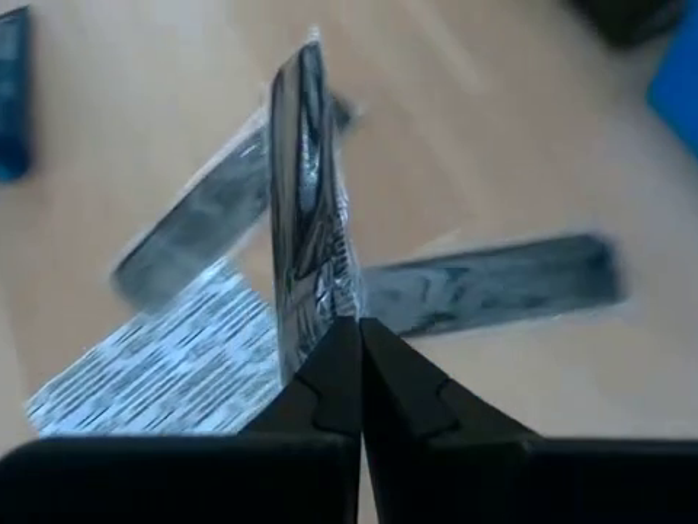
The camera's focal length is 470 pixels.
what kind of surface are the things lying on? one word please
table
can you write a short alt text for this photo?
a dark gripper holds a shiny silver packet above a few other packets on a light brown surface.
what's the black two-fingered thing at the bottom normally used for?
it's a gripper, used for grabbing and holding objects.
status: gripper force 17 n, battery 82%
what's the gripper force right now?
it's 17 n
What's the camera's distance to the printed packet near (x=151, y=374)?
Approximately 17.2 centimetres
